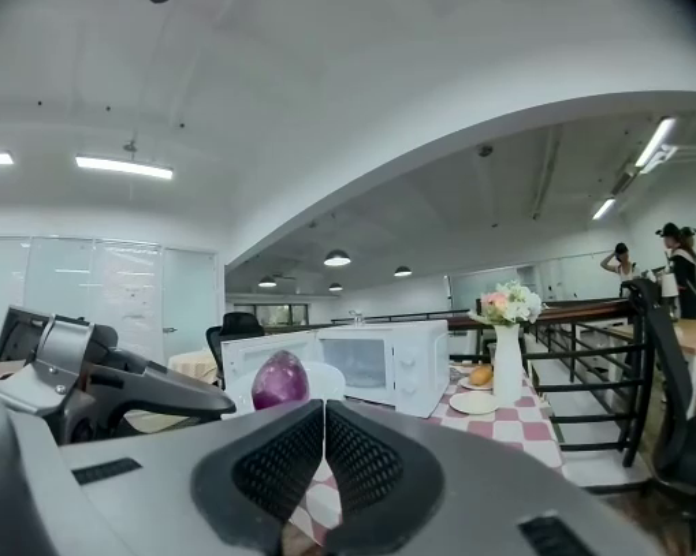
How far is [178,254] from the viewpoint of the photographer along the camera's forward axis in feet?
9.270

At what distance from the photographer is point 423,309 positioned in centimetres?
565.2

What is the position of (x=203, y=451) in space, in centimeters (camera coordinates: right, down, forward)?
(-4.5, 5.4, 4.2)

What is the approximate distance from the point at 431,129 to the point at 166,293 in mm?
3945

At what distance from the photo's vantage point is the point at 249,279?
5.401 m

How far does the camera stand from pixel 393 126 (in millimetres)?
1451

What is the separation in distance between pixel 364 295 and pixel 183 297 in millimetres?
4790

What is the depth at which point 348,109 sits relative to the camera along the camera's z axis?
1.756 meters

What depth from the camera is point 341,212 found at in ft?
12.628

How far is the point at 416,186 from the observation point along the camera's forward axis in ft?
10.553

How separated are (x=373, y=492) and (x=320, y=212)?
7.206 feet

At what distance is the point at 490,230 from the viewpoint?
438.0 centimetres

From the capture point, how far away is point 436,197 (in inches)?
135.75

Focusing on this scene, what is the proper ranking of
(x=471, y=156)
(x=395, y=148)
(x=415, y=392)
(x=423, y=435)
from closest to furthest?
(x=423, y=435) → (x=415, y=392) → (x=395, y=148) → (x=471, y=156)

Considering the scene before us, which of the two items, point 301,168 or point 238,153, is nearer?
point 301,168

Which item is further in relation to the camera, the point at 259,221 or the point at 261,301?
the point at 261,301

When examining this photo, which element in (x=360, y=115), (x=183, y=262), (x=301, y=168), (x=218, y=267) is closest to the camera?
(x=360, y=115)

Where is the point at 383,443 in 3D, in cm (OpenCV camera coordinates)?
(1.4, 5.8, 6.0)

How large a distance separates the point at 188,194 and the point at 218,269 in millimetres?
1479

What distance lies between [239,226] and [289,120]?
5.992 ft

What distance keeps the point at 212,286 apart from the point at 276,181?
2.141m

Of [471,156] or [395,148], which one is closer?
[395,148]

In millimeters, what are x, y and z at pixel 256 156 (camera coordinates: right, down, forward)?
(-1289, -1810, 2660)
